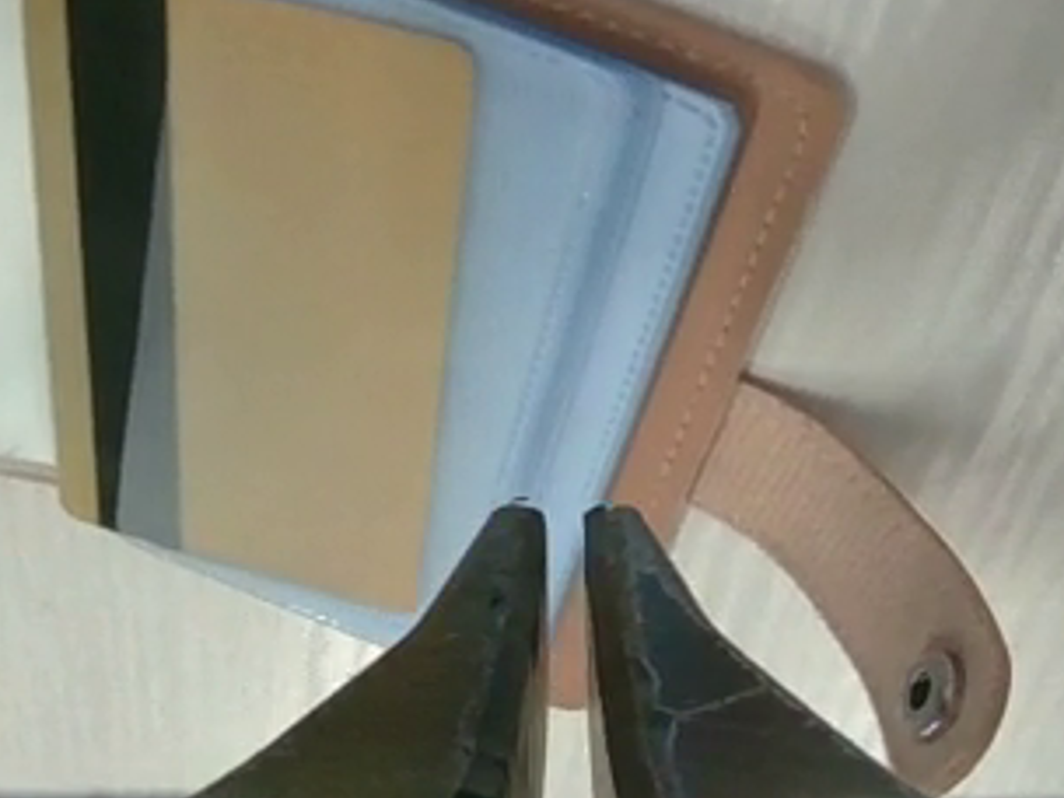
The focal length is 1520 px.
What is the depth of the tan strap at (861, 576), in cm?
18.0
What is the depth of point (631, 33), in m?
0.165
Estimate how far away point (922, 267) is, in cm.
17.2
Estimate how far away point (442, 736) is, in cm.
8.7
